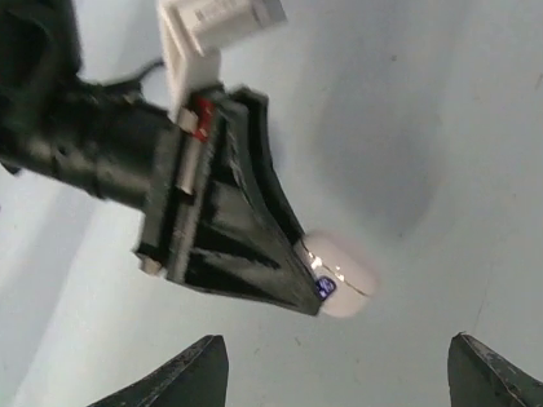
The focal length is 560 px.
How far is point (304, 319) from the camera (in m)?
0.401
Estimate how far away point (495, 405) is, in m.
0.106
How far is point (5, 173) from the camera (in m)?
0.614
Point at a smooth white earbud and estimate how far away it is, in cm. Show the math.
Location: (348, 282)
Opposite edges: (296, 247), (363, 305)
Size in pixels = sqrt((363 - 296)**2 + (305 - 247)**2) = 89 px
True size ~ 5.2 cm
Distance = focal length * true size / size in pixels = 560 * 5.2 / 89 = 32.7 cm
